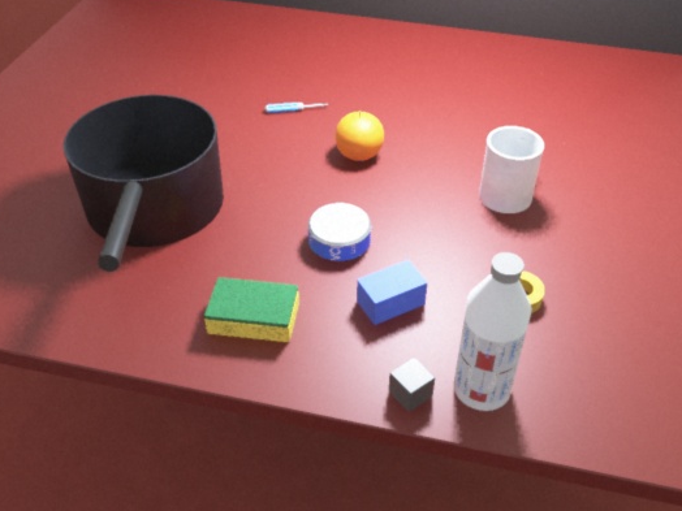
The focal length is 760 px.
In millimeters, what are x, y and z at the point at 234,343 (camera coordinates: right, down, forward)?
(-126, 105, 907)

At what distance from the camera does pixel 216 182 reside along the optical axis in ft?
3.430

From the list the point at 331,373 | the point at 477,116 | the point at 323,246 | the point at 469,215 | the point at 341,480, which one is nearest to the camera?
the point at 331,373

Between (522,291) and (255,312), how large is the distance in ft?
1.050

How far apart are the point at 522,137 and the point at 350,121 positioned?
0.251m

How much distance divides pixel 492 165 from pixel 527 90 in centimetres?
34.0

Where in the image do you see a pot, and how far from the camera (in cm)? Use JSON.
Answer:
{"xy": [142, 152], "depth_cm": 114.6}

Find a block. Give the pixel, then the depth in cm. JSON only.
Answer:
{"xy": [391, 291], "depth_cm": 91.3}

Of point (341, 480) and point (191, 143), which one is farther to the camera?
point (341, 480)

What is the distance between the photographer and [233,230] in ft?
3.446

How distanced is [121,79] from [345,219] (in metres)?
0.567

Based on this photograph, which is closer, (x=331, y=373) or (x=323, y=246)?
(x=331, y=373)

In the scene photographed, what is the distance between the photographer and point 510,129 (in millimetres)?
1064

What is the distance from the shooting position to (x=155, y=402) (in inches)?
63.20

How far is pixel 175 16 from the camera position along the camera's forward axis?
1506 mm

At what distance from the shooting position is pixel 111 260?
811mm

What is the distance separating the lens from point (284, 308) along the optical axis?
90.2cm

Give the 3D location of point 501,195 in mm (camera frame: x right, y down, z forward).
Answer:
(225, -84, 1058)

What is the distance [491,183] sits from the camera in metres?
1.057

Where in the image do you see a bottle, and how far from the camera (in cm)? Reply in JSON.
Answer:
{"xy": [492, 336], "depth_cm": 75.1}
